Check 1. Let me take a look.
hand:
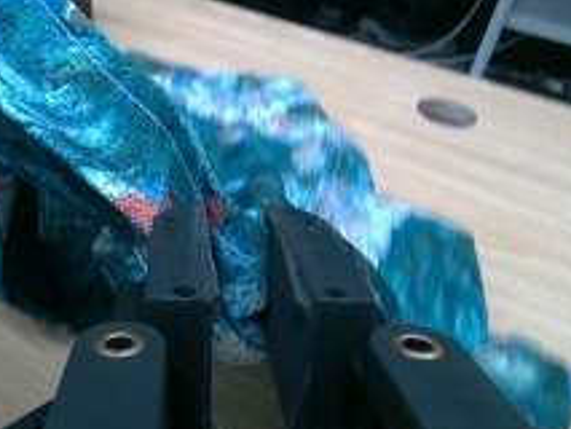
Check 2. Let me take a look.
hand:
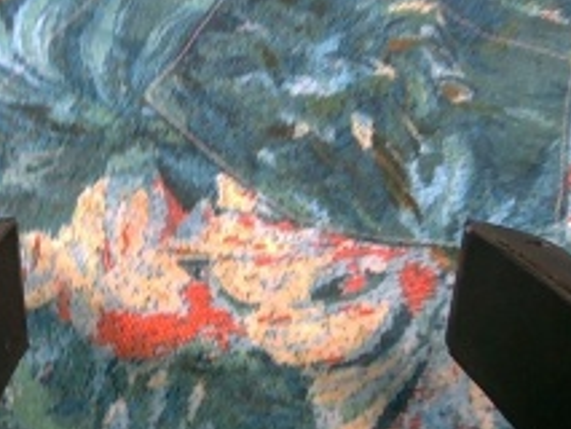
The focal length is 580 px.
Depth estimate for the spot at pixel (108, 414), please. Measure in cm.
11.0 centimetres.
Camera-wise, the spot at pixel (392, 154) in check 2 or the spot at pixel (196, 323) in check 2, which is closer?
The spot at pixel (196, 323) in check 2.
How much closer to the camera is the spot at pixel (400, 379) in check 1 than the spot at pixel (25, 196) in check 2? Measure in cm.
6.4 centimetres.
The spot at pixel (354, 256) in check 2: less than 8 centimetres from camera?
No.
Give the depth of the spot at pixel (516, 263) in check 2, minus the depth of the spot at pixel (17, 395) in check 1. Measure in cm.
-16.2 centimetres.
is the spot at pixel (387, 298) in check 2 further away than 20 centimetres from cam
No.
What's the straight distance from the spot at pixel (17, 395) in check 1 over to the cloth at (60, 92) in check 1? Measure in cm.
17.2 centimetres.
